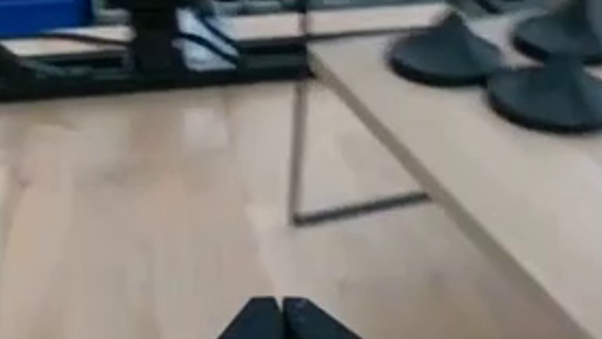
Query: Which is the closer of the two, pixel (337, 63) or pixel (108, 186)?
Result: pixel (337, 63)
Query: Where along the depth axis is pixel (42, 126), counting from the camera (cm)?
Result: roughly 65.2 cm
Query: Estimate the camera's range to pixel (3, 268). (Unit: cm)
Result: roughly 48.0 cm
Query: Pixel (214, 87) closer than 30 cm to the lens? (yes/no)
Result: no
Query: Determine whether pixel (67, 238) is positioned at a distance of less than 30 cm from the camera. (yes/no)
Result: no
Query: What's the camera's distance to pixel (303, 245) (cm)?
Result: roughly 52.0 cm
